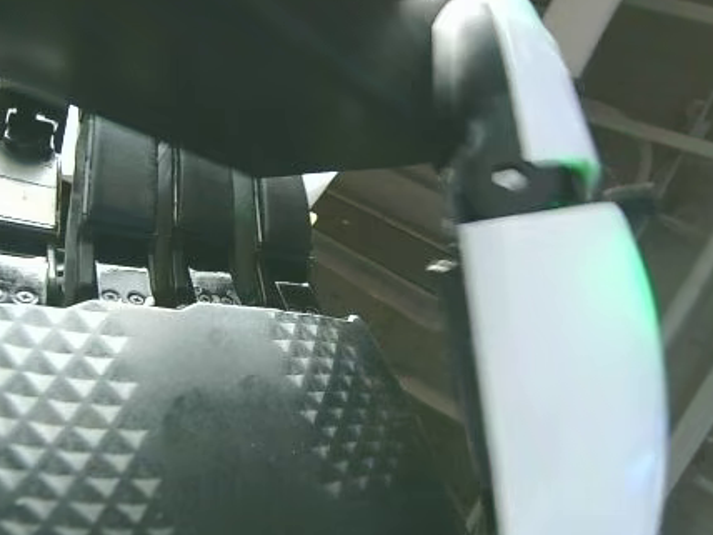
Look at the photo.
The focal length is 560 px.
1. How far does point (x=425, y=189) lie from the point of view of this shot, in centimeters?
216.8 centimeters.
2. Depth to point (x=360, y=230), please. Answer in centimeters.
221.2 centimeters.
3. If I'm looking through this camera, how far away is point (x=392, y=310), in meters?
2.210 meters.
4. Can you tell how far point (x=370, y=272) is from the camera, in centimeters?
221.9 centimeters.
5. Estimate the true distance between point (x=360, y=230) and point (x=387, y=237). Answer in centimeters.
10.8 centimeters.
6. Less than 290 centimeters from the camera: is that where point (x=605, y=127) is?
Yes.
